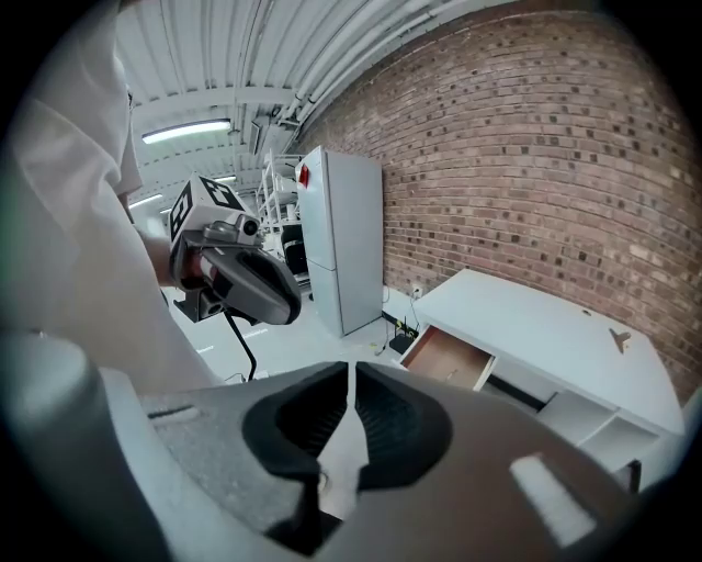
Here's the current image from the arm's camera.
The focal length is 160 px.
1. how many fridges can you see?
there's just one fridge.
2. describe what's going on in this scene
someone in a white top is holding a gray handheld device with black and white markers on it, in a bright room with a brick wall. a tall white fridge stands against the wall, and a white desk with an open drawer is off to the right. the gripper carrying the camera fills the bottom of the view.
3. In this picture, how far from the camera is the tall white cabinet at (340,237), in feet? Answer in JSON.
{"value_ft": 3.9}
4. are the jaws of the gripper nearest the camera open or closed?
they look nearly closed, with the tips almost touching.
